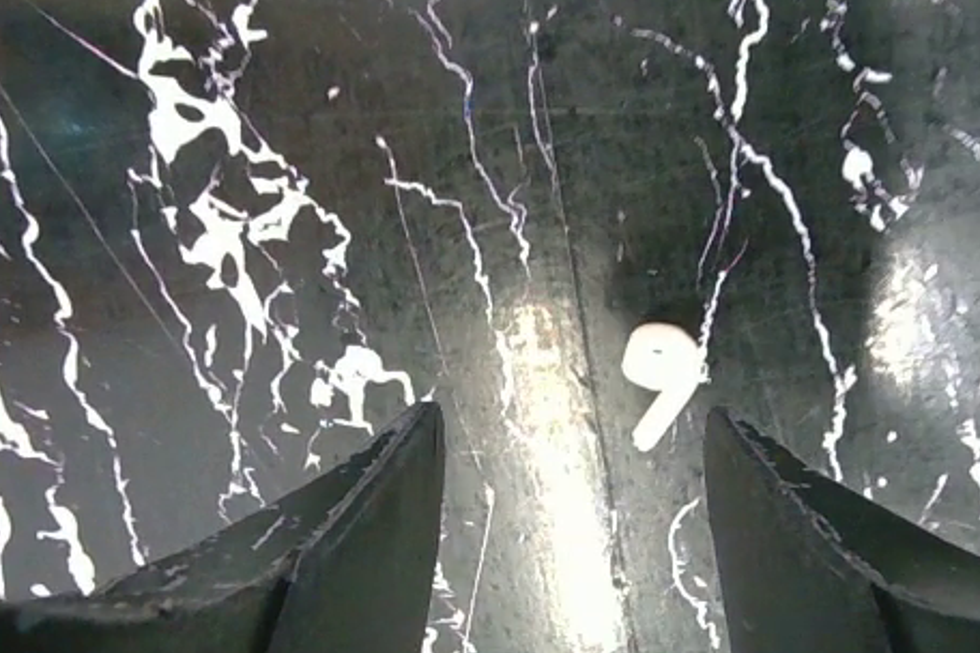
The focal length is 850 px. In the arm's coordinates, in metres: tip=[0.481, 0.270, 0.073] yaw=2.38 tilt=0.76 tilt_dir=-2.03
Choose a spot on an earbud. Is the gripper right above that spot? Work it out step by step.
Earbud: at (663, 359)
Spot straight below the gripper: (630, 367)
Error right in the picture ≈ 0.008 m
Error up in the picture ≈ 0.002 m
Picture right, in the arm's axes = (cos(yaw), sin(yaw)) = (cos(2.38), sin(2.38)) = (-0.724, 0.690)
Picture up, in the arm's axes = (-sin(yaw), cos(yaw)) = (-0.690, -0.724)
Move = error right × picture right + error up × picture up = 0.008 × (-0.724, 0.690) + 0.002 × (-0.690, -0.724) = (-0.007, 0.004) m
Target = tip + move = (0.481, 0.270) + (-0.007, 0.004) = (0.474, 0.274) m
Distance to move = √((-0.007)² + 0.004²) = 0.008 m
Lined up (within 0.02 m)? 0.008 < 0.02, so yes
